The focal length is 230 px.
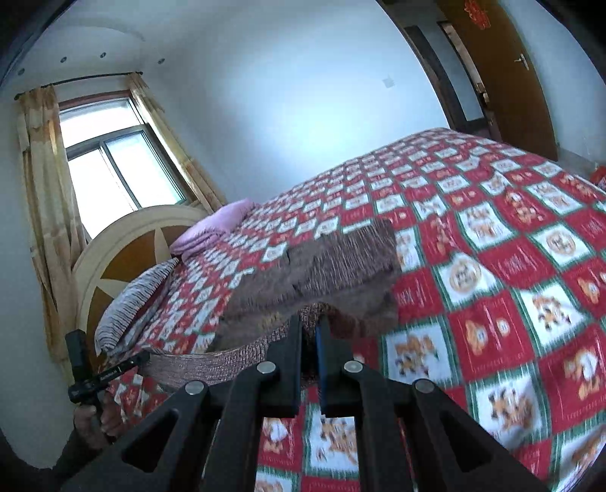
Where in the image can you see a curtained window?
(114, 167)

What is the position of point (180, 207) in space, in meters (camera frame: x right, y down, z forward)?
(-1.015, -0.436, 1.667)

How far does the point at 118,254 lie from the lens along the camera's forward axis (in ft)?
3.60

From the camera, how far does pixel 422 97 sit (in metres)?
1.65

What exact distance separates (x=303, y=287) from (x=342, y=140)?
6.691ft

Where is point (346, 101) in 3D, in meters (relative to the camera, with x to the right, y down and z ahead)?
(0.403, -1.533, 1.832)

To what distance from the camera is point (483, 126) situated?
8.134ft

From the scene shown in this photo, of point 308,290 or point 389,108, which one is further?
point 389,108

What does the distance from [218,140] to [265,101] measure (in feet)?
2.20

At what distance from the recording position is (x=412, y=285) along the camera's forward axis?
0.32 metres

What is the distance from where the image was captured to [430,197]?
0.49m

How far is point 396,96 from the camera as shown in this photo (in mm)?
1706

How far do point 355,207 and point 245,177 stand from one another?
6.735 feet

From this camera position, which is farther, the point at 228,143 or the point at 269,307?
the point at 228,143

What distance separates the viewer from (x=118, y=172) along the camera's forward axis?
130.0 centimetres

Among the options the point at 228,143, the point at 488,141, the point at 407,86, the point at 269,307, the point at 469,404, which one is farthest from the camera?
the point at 228,143

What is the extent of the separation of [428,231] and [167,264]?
1153 millimetres

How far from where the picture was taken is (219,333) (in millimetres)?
482

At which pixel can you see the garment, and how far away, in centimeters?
[333,265], 45.5 centimeters
